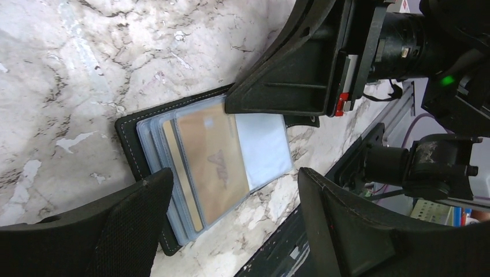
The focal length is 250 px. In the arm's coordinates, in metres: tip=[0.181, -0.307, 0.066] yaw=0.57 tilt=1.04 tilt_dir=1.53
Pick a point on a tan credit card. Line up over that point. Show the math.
Tan credit card: at (208, 131)
Going straight down, the gripper lands at: (193, 163)
Error right in the picture: about 0.014 m
Error up in the picture: about 0.023 m
Picture right, in the arm's axes = (cos(yaw), sin(yaw)) = (cos(0.57), sin(0.57)) = (0.842, 0.540)
Picture up, in the arm's axes = (-sin(yaw), cos(yaw)) = (-0.540, 0.842)
Move = error right * picture right + error up * picture up = 0.014 * (0.842, 0.540) + 0.023 * (-0.540, 0.842) = (-0.001, 0.027) m
New position = tip + move = (0.181, -0.307) + (-0.001, 0.027) = (0.180, -0.280) m
Length of the move = sqrt((-0.001)^2 + 0.027^2) = 0.027 m
Lined up before moving (within 0.02 m)? 0.027 >= 0.02, so no
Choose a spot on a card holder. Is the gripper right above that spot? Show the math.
Card holder: at (135, 139)
Going straight down, the gripper lands at: (193, 163)
Error right in the picture: about -0.038 m
Error up in the picture: about 0.018 m
Picture right, in the arm's axes = (cos(yaw), sin(yaw)) = (cos(0.57), sin(0.57)) = (0.842, 0.540)
Picture up, in the arm's axes = (-sin(yaw), cos(yaw)) = (-0.540, 0.842)
Move = error right * picture right + error up * picture up = -0.038 * (0.842, 0.540) + 0.018 * (-0.540, 0.842) = (-0.042, -0.005) m
New position = tip + move = (0.181, -0.307) + (-0.042, -0.005) = (0.139, -0.312) m
Length of the move = sqrt((-0.042)^2 + (-0.005)^2) = 0.042 m
Lined up (within 0.02 m)? 0.042 >= 0.02, so no
